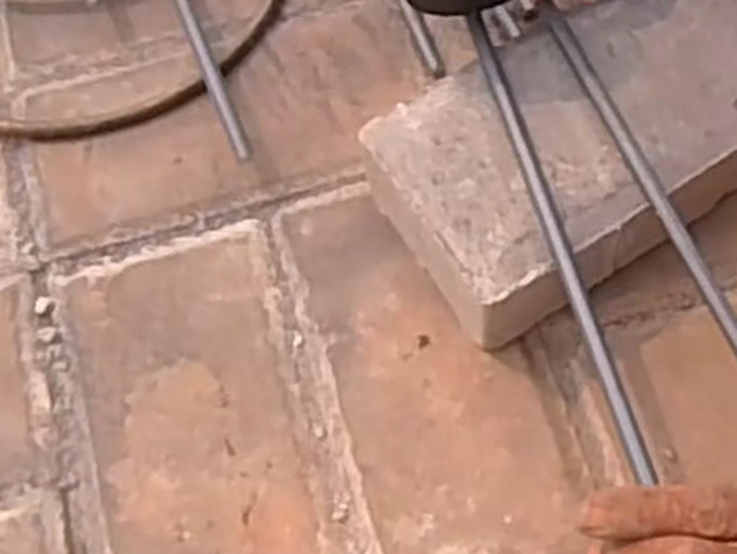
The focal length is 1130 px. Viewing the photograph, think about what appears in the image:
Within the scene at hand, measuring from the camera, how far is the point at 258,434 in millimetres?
506

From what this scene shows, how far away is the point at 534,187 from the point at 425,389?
0.104 m

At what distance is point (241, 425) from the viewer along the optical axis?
509 millimetres

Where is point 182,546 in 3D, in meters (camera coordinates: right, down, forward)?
(-0.077, 0.112, 0.491)

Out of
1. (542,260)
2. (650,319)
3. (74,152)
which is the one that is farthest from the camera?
(74,152)

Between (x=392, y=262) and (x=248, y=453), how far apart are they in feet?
0.354

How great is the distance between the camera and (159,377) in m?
0.521

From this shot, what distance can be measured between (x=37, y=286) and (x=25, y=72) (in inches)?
4.83

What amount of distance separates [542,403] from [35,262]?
24.8cm

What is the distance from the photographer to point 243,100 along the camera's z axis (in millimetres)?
575

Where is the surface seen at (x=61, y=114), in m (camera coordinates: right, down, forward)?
(-0.153, -0.082, 0.586)

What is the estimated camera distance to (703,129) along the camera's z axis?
1.571ft

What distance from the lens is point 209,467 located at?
50.3cm

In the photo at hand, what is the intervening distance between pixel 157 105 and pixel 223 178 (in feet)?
0.177

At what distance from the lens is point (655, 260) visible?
51.7 cm

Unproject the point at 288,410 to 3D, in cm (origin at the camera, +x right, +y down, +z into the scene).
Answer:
(-3.5, 5.9, 51.0)

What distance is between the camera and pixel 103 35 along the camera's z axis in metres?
0.603

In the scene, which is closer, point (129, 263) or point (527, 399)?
point (527, 399)

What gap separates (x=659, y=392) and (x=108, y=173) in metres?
0.285

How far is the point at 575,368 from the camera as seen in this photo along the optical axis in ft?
1.672

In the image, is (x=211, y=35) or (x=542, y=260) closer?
(x=542, y=260)

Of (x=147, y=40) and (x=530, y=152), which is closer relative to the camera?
(x=530, y=152)

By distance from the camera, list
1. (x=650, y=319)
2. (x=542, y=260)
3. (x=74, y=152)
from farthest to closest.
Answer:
1. (x=74, y=152)
2. (x=650, y=319)
3. (x=542, y=260)
